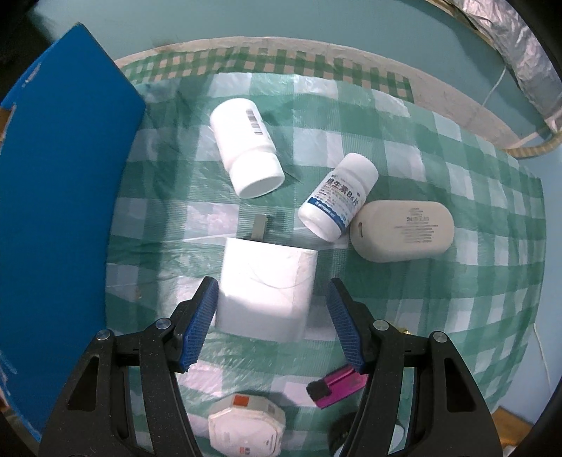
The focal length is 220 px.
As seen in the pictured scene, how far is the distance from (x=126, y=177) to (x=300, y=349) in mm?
178

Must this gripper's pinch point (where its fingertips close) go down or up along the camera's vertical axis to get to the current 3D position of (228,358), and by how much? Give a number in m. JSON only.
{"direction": "down", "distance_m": 0.050}

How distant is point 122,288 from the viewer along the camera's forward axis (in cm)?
13.0

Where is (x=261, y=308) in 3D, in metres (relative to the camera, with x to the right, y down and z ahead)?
(-0.005, 0.040, 0.101)

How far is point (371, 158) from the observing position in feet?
0.447

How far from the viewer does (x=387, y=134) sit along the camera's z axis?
0.452 feet

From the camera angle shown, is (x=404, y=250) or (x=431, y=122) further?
(x=431, y=122)

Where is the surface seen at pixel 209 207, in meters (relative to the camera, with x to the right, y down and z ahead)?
(-0.040, -0.013, 0.136)

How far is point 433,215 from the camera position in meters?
0.103

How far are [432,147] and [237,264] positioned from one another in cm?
17.7

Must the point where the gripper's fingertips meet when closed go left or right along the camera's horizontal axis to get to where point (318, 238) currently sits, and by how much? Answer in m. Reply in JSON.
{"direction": "right", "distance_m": 0.027}

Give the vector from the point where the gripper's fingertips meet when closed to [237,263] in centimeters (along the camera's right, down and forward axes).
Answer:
(-1.8, -1.9, -2.5)

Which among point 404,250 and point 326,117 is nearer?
point 404,250

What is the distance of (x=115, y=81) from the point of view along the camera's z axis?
9.8cm

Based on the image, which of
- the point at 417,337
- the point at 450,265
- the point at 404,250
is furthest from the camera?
the point at 450,265

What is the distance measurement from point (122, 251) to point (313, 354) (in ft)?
0.503

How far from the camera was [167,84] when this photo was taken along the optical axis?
0.149m

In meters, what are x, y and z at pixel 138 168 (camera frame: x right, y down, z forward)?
(-0.103, -0.046, 0.141)

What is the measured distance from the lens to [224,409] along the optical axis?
100 millimetres

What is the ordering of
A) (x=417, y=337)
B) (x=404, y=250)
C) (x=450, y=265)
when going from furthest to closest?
(x=450, y=265) → (x=404, y=250) → (x=417, y=337)

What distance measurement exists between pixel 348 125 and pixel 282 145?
0.174ft

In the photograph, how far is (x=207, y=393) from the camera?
0.119 metres

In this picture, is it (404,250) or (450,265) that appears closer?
(404,250)

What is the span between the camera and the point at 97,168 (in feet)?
0.359

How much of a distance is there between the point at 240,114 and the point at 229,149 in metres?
0.022

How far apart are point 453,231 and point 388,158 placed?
0.070 metres

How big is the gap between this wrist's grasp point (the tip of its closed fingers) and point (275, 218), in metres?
0.042
